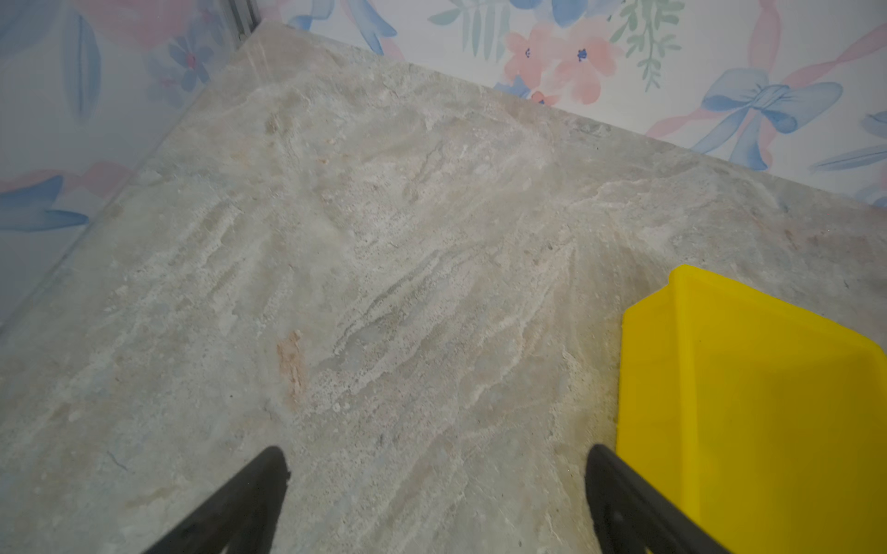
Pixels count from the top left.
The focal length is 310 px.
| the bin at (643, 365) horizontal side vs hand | right |
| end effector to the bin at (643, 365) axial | 13.4 centimetres |
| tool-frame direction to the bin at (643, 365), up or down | down |
